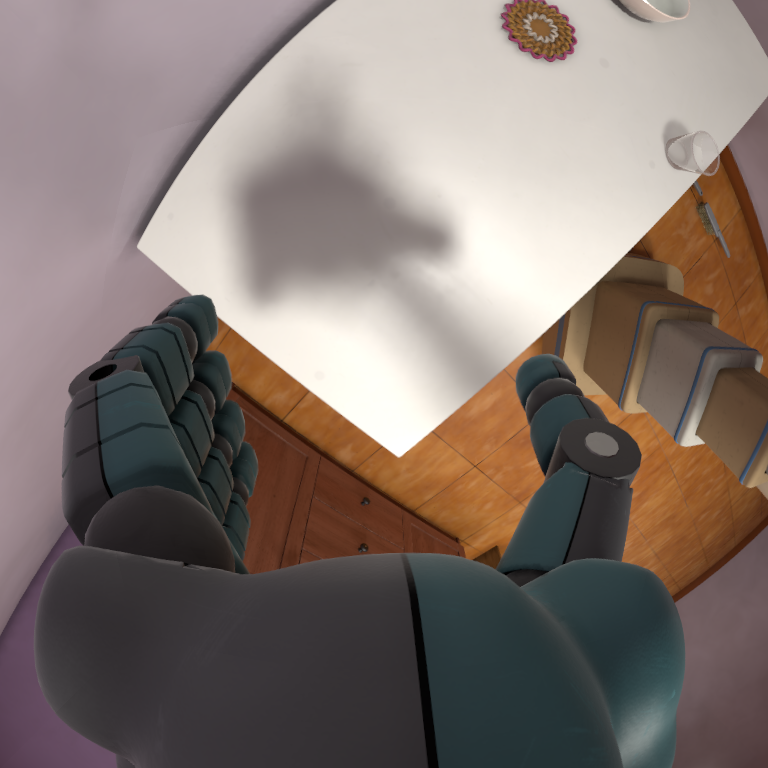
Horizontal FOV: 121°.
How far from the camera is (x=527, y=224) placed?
0.330 m

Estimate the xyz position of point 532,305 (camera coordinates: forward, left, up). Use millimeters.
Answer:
(370, -163, 86)

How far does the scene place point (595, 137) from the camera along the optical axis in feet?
0.916

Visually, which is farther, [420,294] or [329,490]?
[329,490]

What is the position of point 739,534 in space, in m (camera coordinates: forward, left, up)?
(2.179, -3.573, -1.513)

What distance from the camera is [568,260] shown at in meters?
0.346

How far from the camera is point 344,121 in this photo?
28.4 cm

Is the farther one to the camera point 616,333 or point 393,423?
point 616,333

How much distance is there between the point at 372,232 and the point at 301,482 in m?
1.070

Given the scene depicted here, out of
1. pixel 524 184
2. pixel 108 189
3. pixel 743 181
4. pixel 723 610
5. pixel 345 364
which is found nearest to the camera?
pixel 108 189

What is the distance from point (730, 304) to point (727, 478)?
145.0 centimetres

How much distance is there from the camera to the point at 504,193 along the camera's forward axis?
1.037 ft

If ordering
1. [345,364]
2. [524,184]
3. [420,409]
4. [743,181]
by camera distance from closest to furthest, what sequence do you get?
1. [524,184]
2. [345,364]
3. [420,409]
4. [743,181]

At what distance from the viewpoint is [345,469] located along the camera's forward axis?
1551mm

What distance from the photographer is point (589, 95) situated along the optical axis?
256 millimetres

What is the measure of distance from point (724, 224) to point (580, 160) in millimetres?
1576

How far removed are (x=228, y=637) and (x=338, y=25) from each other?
0.428 metres

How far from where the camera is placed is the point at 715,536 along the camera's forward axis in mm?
2102

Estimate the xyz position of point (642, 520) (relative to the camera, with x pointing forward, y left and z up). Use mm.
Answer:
(1845, -1687, -891)

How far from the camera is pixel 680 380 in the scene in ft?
2.217

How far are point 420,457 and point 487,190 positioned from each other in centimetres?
132.4

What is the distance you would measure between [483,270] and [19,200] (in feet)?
1.351

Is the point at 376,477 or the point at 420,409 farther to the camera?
the point at 376,477
